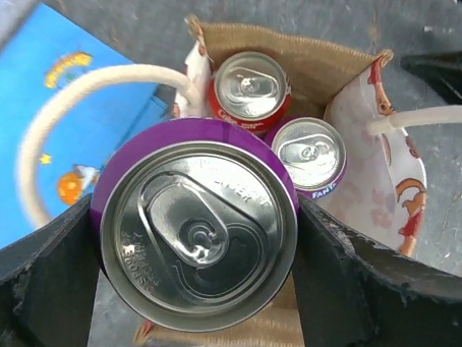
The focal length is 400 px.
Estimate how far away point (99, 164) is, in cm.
40.4
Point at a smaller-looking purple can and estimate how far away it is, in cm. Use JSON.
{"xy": [310, 153], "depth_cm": 28.9}
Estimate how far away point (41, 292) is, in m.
0.083
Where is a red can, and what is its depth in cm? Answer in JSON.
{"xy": [249, 92], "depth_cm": 29.8}
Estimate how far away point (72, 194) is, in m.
0.397
